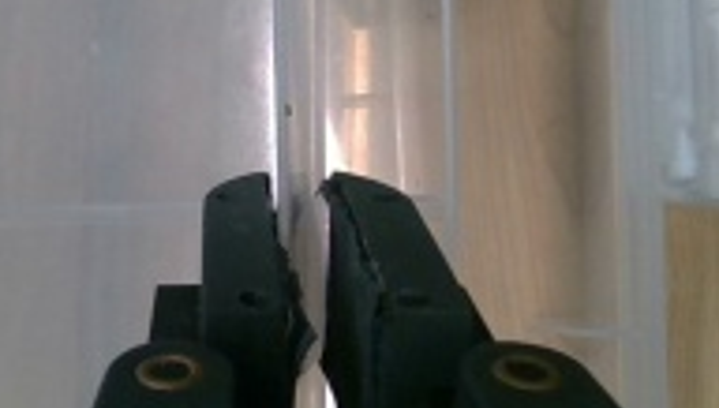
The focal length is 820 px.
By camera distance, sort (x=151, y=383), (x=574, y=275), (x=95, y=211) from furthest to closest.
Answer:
(x=574, y=275)
(x=95, y=211)
(x=151, y=383)

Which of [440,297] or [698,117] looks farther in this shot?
[698,117]

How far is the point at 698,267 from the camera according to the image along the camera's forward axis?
0.838 ft

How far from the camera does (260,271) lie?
88 millimetres

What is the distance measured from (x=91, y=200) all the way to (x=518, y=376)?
16.9 cm

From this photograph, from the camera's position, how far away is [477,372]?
0.07 m

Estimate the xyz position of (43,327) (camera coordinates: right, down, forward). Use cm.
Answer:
(-9.0, 3.5, 22.1)

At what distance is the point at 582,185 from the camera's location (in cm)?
26.4

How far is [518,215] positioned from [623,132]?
0.324 feet

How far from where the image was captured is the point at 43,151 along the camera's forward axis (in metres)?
0.22

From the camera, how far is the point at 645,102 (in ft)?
0.55

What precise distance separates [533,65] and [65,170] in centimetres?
15.0

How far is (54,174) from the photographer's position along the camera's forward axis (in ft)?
0.73

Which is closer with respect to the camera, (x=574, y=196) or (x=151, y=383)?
(x=151, y=383)

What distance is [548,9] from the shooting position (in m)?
0.27

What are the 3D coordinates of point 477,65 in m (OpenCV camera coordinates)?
(0.037, -0.045, 0.274)
